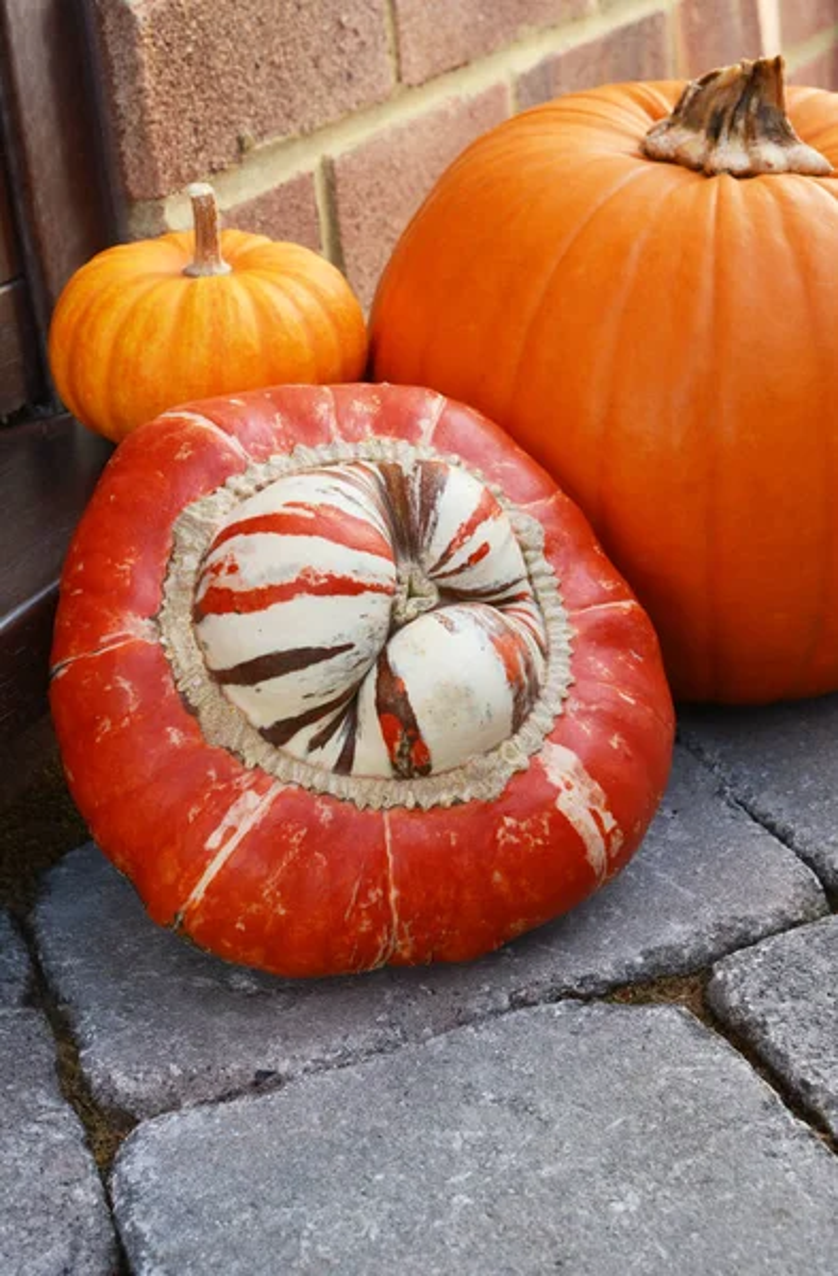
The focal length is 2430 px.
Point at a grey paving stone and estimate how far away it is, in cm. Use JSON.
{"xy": [324, 1023], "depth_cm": 74.2}
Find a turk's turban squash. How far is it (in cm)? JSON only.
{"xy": [349, 683], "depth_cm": 73.8}
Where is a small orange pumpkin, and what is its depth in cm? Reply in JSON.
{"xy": [198, 322], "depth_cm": 83.1}
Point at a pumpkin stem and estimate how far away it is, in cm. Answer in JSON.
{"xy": [734, 126], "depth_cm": 84.3}
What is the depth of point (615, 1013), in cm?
74.4
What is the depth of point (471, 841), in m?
0.740
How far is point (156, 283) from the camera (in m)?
0.842
